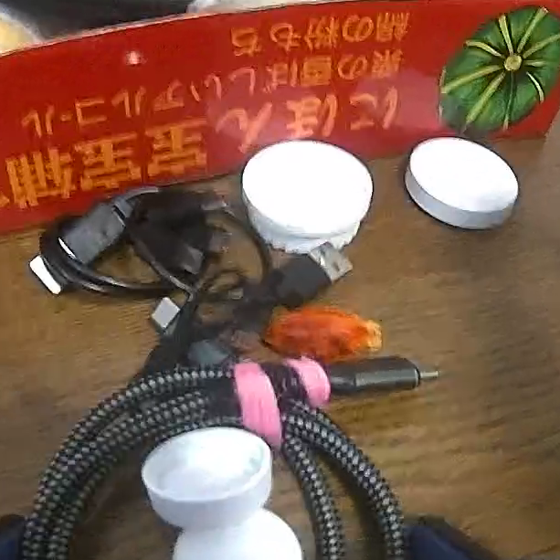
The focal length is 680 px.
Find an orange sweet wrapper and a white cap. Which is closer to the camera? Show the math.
Orange sweet wrapper: at (322, 332), depth: about 18.3 cm
White cap: at (459, 180), depth: about 22.4 cm
Comparison: 18.3 < 22.4
Closer to the camera: orange sweet wrapper
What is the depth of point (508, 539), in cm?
16.1
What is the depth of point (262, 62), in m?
0.19
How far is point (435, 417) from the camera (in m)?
0.18
